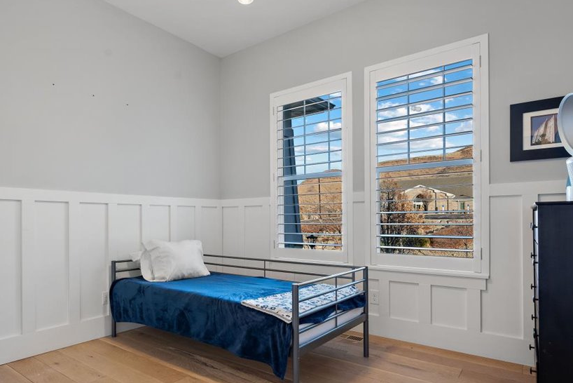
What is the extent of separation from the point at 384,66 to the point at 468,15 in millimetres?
637

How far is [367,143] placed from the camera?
3.29 meters

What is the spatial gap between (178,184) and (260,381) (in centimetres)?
220

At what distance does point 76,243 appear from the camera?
9.27 feet

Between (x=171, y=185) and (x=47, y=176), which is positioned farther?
(x=171, y=185)

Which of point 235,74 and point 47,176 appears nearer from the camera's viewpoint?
point 47,176

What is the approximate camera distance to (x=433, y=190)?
3017 millimetres

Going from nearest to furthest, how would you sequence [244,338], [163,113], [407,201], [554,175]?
1. [244,338]
2. [554,175]
3. [407,201]
4. [163,113]

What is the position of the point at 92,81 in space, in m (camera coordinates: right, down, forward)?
(-1.62, -0.91, 3.04)

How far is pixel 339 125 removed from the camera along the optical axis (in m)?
3.48

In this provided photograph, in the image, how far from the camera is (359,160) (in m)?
3.34

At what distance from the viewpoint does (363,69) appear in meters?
3.38

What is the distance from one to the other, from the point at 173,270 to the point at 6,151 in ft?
4.89

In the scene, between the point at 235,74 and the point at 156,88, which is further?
the point at 235,74

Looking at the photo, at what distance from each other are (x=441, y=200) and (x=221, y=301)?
180 centimetres

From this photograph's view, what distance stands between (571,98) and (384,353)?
190 centimetres

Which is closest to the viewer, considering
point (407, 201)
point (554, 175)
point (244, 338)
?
point (244, 338)

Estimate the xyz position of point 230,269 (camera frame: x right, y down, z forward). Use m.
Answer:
(-0.63, 0.86, 4.02)

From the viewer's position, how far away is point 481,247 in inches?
111

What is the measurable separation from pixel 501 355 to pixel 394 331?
0.71 metres

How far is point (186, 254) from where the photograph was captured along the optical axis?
316cm

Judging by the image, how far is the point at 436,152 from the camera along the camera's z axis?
9.87ft

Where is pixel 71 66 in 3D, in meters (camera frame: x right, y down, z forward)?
(-1.73, -0.99, 2.90)
